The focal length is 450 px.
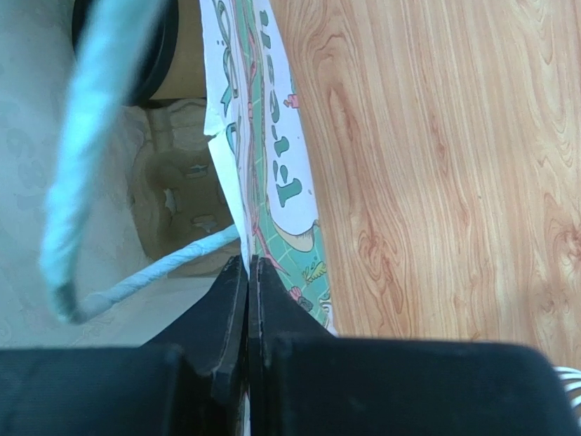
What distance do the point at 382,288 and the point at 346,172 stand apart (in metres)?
0.109

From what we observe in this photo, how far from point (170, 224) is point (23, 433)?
1.116ft

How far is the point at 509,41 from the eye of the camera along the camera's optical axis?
0.413 m

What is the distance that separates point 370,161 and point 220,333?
0.334m

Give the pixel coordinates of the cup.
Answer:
(187,60)

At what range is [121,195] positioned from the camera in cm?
32.1

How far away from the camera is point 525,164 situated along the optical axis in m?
0.427

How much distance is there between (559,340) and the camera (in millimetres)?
451

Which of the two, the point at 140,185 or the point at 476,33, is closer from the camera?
the point at 140,185

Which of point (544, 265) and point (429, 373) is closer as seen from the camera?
point (429, 373)

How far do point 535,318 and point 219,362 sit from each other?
45.2 cm

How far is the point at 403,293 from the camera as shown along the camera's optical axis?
41.8 cm

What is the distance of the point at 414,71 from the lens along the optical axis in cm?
40.0

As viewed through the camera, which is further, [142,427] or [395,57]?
[395,57]

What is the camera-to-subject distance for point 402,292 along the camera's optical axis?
0.418 metres

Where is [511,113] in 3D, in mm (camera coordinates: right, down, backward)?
(195, -93, -420)

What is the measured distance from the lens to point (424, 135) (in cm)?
40.7

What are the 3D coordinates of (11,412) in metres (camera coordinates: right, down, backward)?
(-0.019, 0.014, -0.030)
